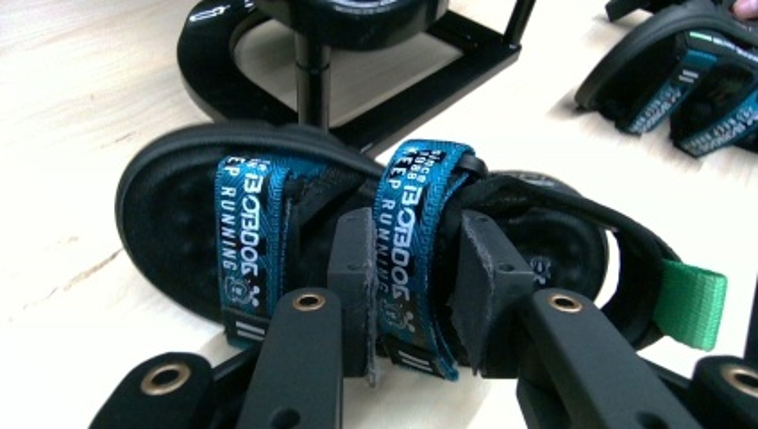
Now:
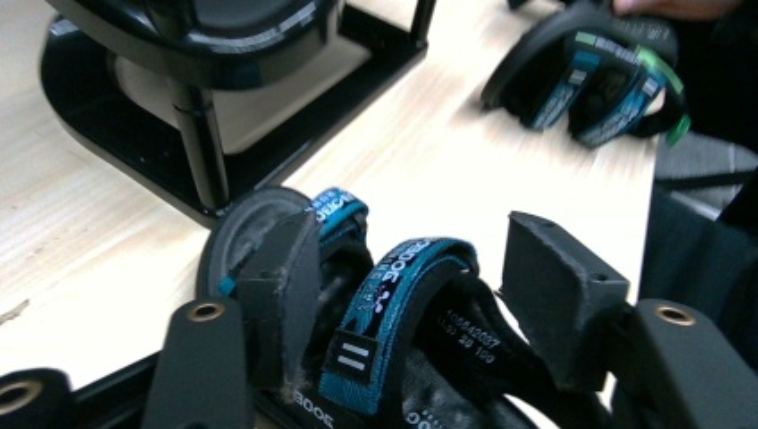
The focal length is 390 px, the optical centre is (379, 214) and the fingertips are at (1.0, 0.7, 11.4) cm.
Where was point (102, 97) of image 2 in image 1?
[224, 73]
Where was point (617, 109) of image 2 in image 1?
[732, 114]
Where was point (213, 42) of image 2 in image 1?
[340, 2]
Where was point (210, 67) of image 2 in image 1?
[336, 24]
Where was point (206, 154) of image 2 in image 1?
[316, 113]
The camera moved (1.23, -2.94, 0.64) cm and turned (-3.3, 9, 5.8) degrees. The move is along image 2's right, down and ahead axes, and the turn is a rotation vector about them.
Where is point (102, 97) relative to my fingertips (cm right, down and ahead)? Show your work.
In image 1: (224, 73)
Lens distortion: small
Corrected for the turn = (224, 73) rotated by (3.3, -9, -5.8) degrees = (126, 55)
Parallax in y = 55 - 97 = -42 px
Pixels from centre = 55 - 214 = -159 px
Depth = (focal length × move down - pixels from centre × move ahead) / parallax = (390 × (-2.94) - (-159) × 0.64) / (-42) = (-1146.6 - (-101.76)) / (-42) = -1044.84 / (-42) = 24.9 cm
Right of the camera ≈ -17.9 cm
Down from the camera ≈ -7.6 cm
From the fingertips = (right, down, depth) - fingertips = (-17.9, -7.6, 24.9) - (1.0, 0.7, 11.4) = (-18.9, -8.3, 13.5) cm
Would the fingertips close on that exact spot? no
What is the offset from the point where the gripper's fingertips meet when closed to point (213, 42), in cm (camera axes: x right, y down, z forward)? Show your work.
In image 1: (340, 2)
Lens distortion: small
Corrected for the turn = (340, 2) rotated by (3.3, -9, -5.8) degrees = (250, -27)
Parallax in y = -27 - 42 = -69 px
Pixels from centre = -27 - 214 = -241 px
Depth = (focal length × move down - pixels from centre × move ahead) / parallax = (390 × (-2.94) - (-241) × 0.64) / (-69) = (-1146.6 - (-154.24)) / (-69) = -992.36 / (-69) = 14.4 cm
Right of the camera ≈ -6.2 cm
Down from the camera ≈ -6.5 cm
From the fingertips = (right, down, depth) - fingertips = (-6.2, -6.5, 14.4) - (1.0, 0.7, 11.4) = (-7.2, -7.2, 3.0) cm
Would the fingertips close on that exact spot? no
